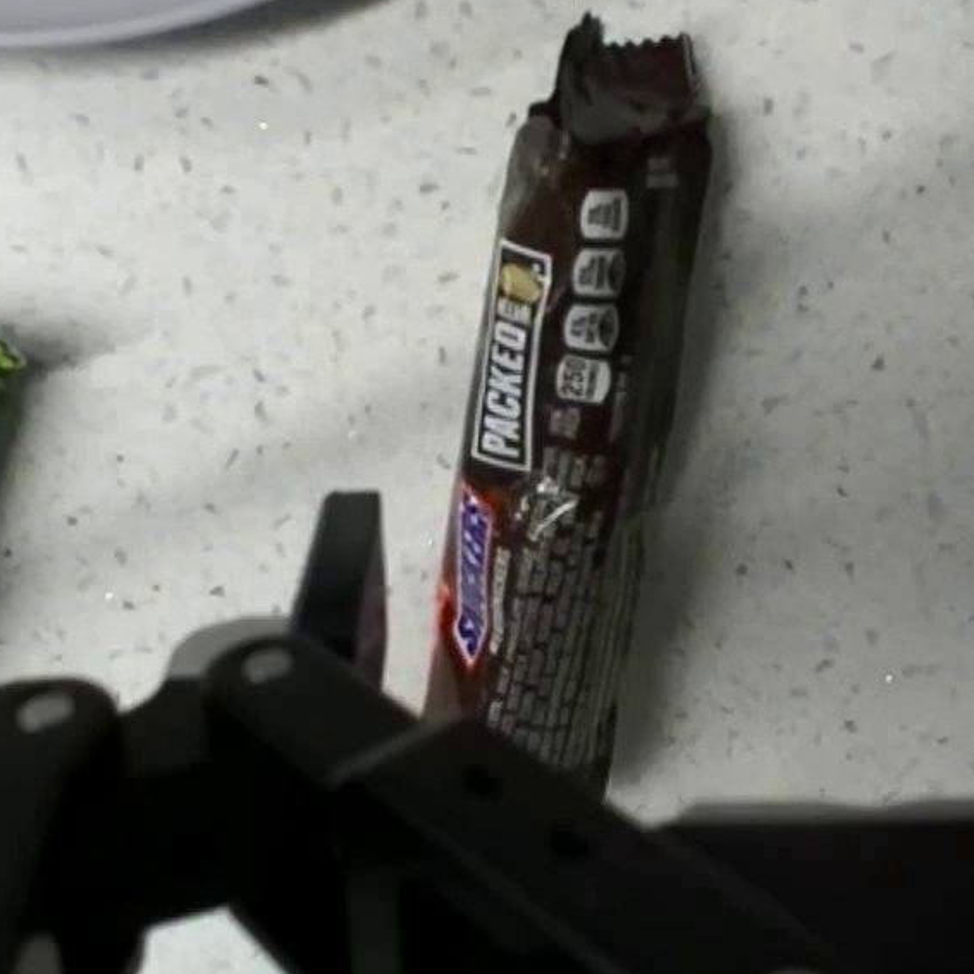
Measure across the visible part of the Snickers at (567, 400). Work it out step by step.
Physical size ≈ 3.3 cm
Edge pixels: (470, 384), (675, 418)
Size in pixels = √((675 − 470)² + (418 − 384)²) = 208 px
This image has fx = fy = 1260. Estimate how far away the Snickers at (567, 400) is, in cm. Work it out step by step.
Depth = focal length × physical size / size in pixels = 1260 × 3.3 / 208 = 20.0 cm
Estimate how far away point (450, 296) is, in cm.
21.4
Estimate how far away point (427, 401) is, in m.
0.22
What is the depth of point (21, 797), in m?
0.10
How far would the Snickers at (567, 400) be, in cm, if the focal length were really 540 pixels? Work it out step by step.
Depth = focal length × physical size / size in pixels = 540 × 3.3 / 208 = 8.6 cm
